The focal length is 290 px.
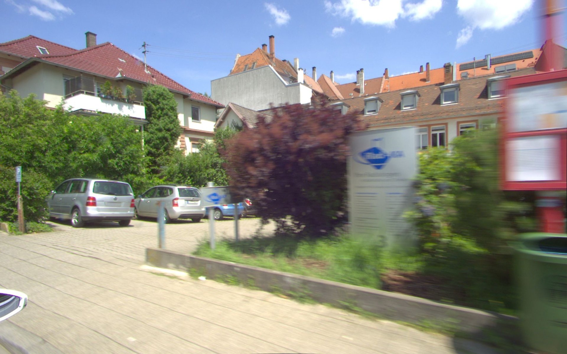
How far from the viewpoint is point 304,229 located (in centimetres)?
636

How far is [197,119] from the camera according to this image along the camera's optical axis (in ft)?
80.7

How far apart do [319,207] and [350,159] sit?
105 cm

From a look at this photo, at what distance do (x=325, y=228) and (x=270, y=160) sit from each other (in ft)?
5.47

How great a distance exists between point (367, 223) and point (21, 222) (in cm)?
914

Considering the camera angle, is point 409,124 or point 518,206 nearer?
point 518,206

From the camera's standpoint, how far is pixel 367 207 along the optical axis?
4538 mm

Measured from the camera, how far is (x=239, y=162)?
487 cm

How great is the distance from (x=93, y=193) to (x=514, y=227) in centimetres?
1076

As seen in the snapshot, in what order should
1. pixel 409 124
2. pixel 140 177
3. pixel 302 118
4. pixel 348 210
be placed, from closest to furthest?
pixel 302 118 → pixel 348 210 → pixel 140 177 → pixel 409 124

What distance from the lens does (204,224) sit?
1207cm

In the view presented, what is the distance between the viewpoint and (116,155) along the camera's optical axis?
13.6 m

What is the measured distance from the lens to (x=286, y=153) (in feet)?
14.2

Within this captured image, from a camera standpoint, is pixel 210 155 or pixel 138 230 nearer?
pixel 138 230

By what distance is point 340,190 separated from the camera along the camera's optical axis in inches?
229

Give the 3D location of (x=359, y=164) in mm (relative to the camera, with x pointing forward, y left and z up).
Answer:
(4564, -1190, 269)

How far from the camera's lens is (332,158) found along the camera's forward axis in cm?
436

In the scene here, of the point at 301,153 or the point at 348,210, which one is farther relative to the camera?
the point at 348,210

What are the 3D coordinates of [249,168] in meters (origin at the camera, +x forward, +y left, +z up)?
(4.98, 0.60, 0.22)

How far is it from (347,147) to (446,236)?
195cm

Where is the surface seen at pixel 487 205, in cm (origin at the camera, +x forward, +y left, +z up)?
(228, -160, -17)

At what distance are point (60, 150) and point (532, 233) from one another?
15.3m

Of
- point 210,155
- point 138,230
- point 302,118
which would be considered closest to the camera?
point 302,118
